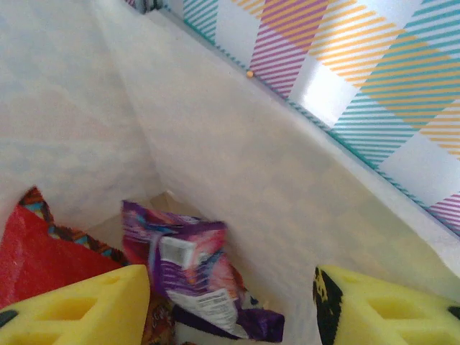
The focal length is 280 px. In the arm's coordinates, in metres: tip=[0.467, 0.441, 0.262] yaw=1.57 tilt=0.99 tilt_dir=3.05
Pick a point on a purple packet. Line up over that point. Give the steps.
Purple packet: pixel (192, 272)
Where the gripper would land: (208, 308)
Error right in the image ~ -0.012 m
Error up in the image ~ 0.021 m
Image right, in the arm's axes = (cos(yaw), sin(yaw)) = (cos(1.57), sin(1.57)) = (0.001, 1.000)
Image up, in the arm's axes = (-sin(yaw), cos(yaw)) = (-1.000, 0.001)
Move = error right * image right + error up * image up = -0.012 * (0.001, 1.000) + 0.021 * (-1.000, 0.001) = (-0.021, -0.012) m
Target = tip + move = (0.467, 0.441) + (-0.021, -0.012) = (0.446, 0.429) m
Length of the move = sqrt((-0.021)**2 + (-0.012)**2) = 0.024 m
Lined up before moving (within 0.02 m)? 0.024 >= 0.02, so no
